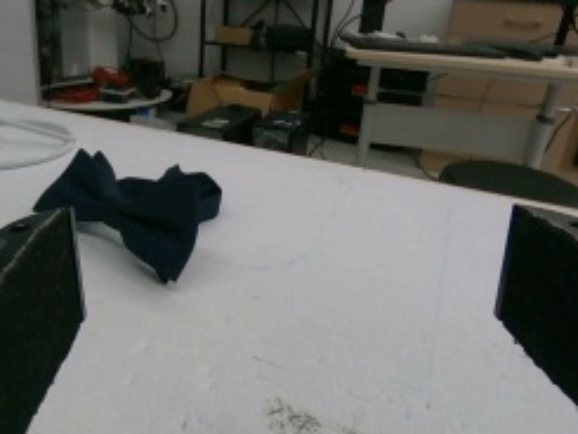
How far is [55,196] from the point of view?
11.25 inches

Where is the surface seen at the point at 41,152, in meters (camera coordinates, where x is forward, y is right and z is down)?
(0.404, -0.205, -0.054)

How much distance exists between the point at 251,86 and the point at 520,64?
1811 millimetres

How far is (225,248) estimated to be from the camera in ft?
0.934

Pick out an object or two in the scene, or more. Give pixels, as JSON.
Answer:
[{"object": "bow tie", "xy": [138, 213]}]

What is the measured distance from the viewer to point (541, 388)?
0.210m

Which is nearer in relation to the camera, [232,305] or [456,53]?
[232,305]

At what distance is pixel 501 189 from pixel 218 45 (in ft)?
9.035

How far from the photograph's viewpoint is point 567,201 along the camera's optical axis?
112.7 cm

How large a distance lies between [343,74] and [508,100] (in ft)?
3.005

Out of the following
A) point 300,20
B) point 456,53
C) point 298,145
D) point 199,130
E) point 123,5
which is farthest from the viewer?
point 300,20

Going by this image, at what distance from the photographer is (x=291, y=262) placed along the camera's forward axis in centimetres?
27.9

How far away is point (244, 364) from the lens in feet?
0.655

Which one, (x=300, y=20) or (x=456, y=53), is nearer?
(x=456, y=53)

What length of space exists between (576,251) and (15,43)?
275.1 cm

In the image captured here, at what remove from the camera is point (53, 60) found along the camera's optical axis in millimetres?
3044

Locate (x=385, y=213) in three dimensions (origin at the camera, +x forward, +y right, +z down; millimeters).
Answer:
(358, 65, -3)

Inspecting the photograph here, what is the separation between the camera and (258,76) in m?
3.509
